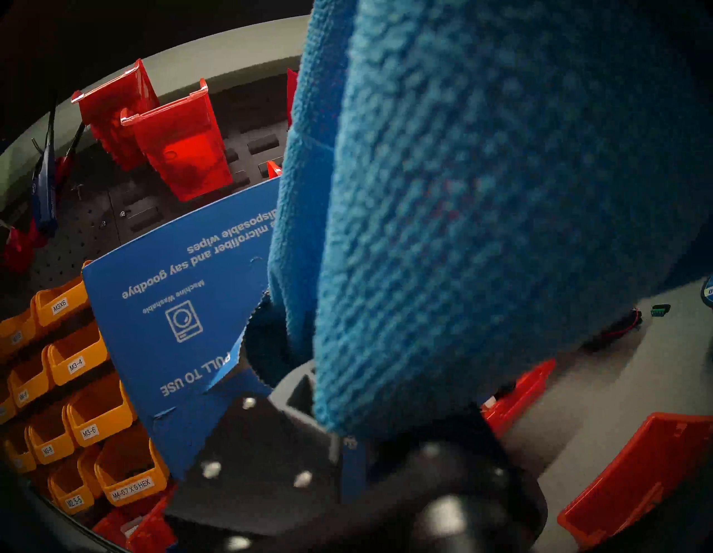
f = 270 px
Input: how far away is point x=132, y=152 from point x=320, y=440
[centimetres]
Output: approx 48.9 centimetres
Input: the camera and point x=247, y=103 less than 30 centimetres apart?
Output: no
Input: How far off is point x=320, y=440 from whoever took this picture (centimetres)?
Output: It's about 6.5 centimetres away.
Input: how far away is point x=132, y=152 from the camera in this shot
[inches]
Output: 13.7 inches, roughly.
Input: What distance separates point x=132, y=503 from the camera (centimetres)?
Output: Looks like 22.3 centimetres.
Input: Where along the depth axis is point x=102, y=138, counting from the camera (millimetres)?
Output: About 290 millimetres from the camera.
